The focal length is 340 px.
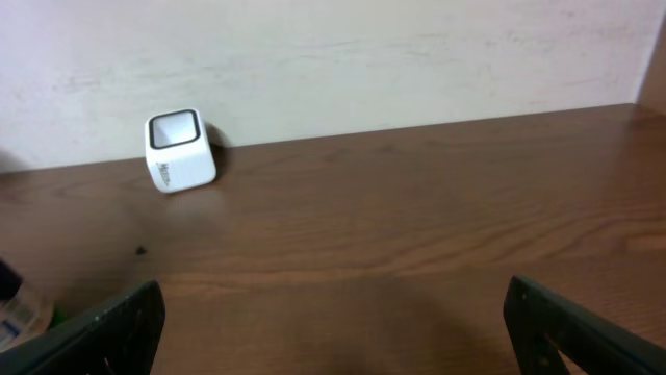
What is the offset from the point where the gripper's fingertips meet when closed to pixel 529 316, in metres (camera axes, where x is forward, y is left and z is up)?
(-0.011, -0.050, 0.002)

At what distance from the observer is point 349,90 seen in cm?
56.9

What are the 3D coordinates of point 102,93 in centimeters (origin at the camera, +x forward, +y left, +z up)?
(56.2, 38.2, 15.6)

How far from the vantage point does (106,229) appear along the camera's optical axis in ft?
1.47

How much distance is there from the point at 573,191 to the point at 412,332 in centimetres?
27.8

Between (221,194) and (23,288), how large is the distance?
0.26 m

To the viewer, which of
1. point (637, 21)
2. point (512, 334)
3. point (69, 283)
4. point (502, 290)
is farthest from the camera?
point (637, 21)

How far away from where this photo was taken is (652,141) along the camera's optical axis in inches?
18.46

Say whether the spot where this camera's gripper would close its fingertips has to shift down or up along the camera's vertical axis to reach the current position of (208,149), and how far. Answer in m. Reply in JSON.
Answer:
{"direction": "up", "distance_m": 0.087}

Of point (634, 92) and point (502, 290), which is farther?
point (634, 92)

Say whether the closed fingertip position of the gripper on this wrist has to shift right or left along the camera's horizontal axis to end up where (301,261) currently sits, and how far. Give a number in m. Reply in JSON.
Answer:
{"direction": "left", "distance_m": 0.029}

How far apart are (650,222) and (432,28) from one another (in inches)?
14.74

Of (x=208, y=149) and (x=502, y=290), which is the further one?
(x=208, y=149)

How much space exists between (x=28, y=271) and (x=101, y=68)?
1.072ft

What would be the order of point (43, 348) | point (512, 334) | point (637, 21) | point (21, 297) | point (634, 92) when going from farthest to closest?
point (634, 92) → point (637, 21) → point (21, 297) → point (512, 334) → point (43, 348)

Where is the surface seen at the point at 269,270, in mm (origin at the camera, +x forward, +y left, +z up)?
(345, 62, -86)

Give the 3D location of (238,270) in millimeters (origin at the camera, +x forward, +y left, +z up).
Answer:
(351, 95, -88)

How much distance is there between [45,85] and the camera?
1.818ft

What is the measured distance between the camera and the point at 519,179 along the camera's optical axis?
42.8cm

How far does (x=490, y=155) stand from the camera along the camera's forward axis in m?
0.49

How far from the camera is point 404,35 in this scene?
0.53 meters

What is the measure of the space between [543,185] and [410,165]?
169 mm

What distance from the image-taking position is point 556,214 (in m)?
0.36

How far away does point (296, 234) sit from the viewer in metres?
0.39

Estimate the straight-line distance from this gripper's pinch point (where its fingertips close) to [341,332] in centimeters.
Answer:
20.1

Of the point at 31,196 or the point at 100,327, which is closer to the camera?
the point at 100,327

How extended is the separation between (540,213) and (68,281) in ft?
1.73
